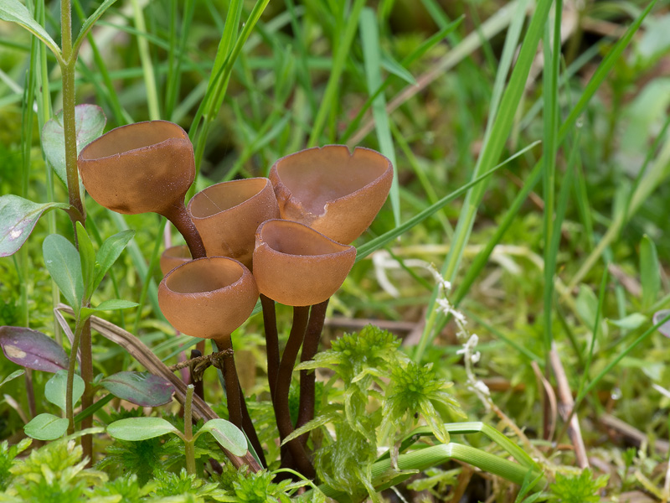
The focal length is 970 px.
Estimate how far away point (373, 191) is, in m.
0.122
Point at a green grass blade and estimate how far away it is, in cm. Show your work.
Pixel: (426, 212)
Endpoints: (356, 257), (537, 142)
Apparent size = √((537 - 356)² + (257 - 142)²) = 214 px
Real size ≈ 3.1 cm
Depth = focal length · real size / apparent size = 970 · 3.1 / 214 = 14.1 cm
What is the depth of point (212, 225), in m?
0.121
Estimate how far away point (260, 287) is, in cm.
11.8
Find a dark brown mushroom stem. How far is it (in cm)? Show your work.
Pixel: (286, 386)
Endpoints: (293, 308), (305, 475)
Apparent size = √((305 - 293)² + (475 - 308)²) = 167 px
Real size ≈ 2.3 cm
Depth = focal length · real size / apparent size = 970 · 2.3 / 167 = 13.4 cm
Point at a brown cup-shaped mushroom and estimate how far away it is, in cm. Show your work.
Pixel: (142, 173)
Endpoints: (94, 141), (203, 246)
Apparent size = √((203 - 94)² + (246 - 141)²) = 151 px
Real size ≈ 1.8 cm
Depth = focal length · real size / apparent size = 970 · 1.8 / 151 = 11.6 cm
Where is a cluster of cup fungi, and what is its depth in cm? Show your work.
Pixel: (246, 249)
Endpoints: (151, 121), (314, 475)
Apparent size = √((314 - 151)² + (475 - 121)²) = 390 px
Real size ≈ 4.9 cm
Depth = focal length · real size / apparent size = 970 · 4.9 / 390 = 12.2 cm
